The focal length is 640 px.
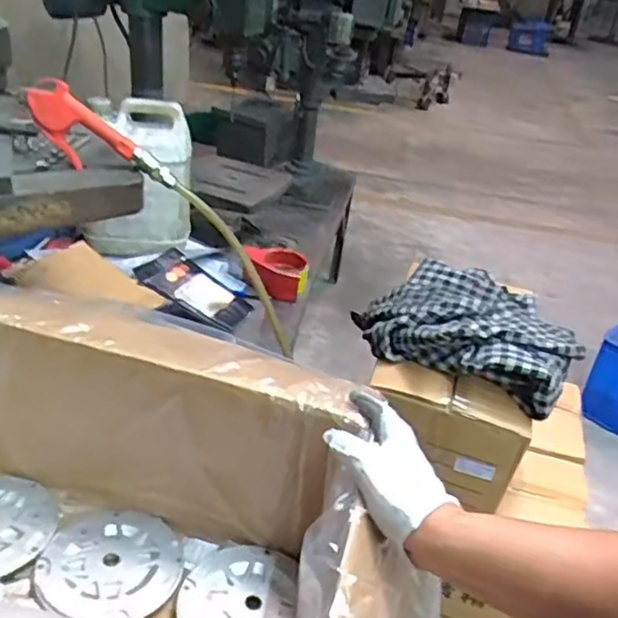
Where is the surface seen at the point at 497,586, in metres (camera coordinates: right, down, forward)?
(0.130, 0.191, 0.440)

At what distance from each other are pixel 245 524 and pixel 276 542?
0.037 m

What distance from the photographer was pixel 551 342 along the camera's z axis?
0.985m

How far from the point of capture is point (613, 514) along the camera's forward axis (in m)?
1.748

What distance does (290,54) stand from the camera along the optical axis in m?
1.924

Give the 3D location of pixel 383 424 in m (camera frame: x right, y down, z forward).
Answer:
(0.064, 0.098, 0.543)

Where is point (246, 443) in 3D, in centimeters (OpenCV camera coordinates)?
(-5.9, 12.7, 60.3)

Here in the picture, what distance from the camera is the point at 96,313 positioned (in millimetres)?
658

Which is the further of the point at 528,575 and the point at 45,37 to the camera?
the point at 45,37

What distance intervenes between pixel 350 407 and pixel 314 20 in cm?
151.7

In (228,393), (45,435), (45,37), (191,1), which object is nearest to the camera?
(228,393)

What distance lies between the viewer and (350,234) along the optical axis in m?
2.790

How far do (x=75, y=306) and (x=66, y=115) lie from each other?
21.2 cm

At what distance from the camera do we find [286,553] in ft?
2.170

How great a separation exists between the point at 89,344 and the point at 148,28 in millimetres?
1108

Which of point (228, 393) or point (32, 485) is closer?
point (228, 393)

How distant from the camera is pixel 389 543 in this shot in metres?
0.492

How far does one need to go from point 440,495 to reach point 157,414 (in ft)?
0.931

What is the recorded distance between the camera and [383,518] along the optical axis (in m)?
0.478

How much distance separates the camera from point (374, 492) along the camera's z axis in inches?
18.82

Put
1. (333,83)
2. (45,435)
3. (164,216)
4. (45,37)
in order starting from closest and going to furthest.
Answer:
(45,435)
(164,216)
(45,37)
(333,83)

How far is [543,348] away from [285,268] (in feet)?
1.461

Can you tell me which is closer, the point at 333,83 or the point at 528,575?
the point at 528,575
